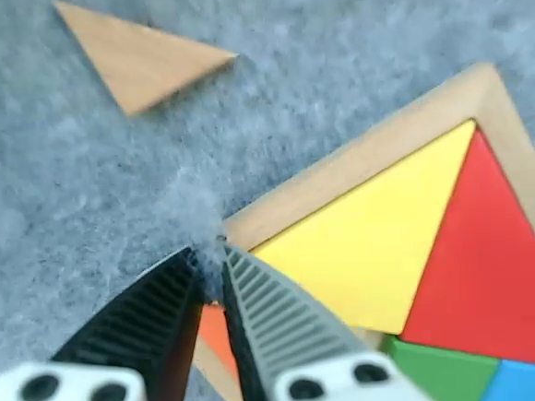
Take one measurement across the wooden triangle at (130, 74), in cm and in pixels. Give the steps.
Physical size ~ 2.3 cm
Opposite edges: (121, 107), (145, 26)
Size in pixels = sqrt((145 - 121)**2 + (107 - 26)**2) = 84 px
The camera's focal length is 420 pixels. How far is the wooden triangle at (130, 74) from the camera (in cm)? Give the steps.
Distance from the camera = focal length * physical size / size in pixels = 420 * 2.3 / 84 = 11.5 cm
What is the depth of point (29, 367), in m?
0.074
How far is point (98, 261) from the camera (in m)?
0.136
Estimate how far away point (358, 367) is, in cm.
7.5
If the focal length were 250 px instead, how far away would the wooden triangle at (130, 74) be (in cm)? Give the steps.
Distance from the camera = focal length * physical size / size in pixels = 250 * 2.3 / 84 = 6.8 cm
